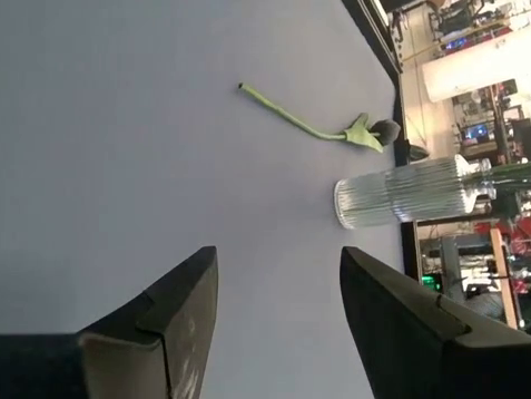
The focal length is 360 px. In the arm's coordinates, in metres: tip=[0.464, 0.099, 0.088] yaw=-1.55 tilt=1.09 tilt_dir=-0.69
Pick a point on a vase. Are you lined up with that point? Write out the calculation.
Vase: at (418, 191)
Going straight down, the gripper lands at: (117, 289)
Offset right in the image ≈ 0.232 m
Offset up in the image ≈ 0.105 m
Image right, in the arm's axes = (cos(yaw), sin(yaw)) = (cos(-1.55), sin(-1.55)) = (0.021, -1.000)
Image up, in the arm's axes = (-sin(yaw), cos(yaw)) = (1.000, 0.021)
Move = offset right × image right + offset up × image up = 0.232 × (0.021, -1.000) + 0.105 × (1.000, 0.021) = (0.110, -0.230) m
Target = tip + move = (0.464, 0.099) + (0.110, -0.230) = (0.574, -0.131) m
Length of the move = √(0.110² + (-0.230)²) = 0.255 m
Lined up (within 0.02 m)? 0.255 ≥ 0.02, so no
